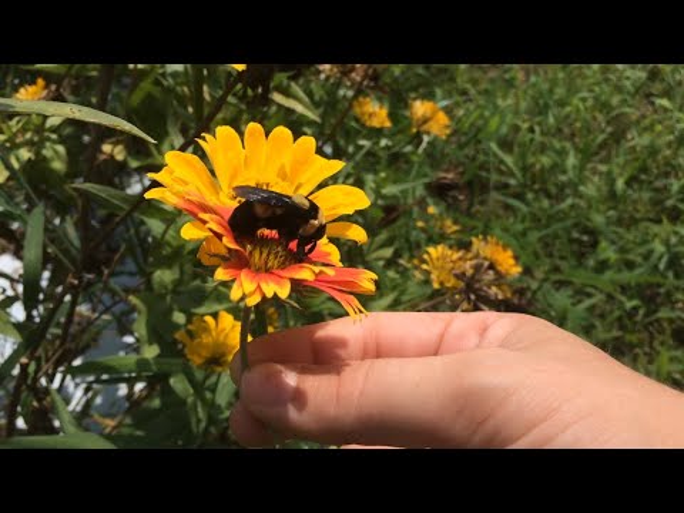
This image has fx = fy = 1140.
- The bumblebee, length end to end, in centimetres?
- About 2.4 cm.
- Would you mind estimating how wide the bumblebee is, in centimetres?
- About 1.1 cm.
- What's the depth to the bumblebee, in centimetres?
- About 30.7 cm.
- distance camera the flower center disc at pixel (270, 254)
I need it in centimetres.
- About 31.3 cm.
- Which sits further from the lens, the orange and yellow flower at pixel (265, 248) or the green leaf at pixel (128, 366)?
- The green leaf.
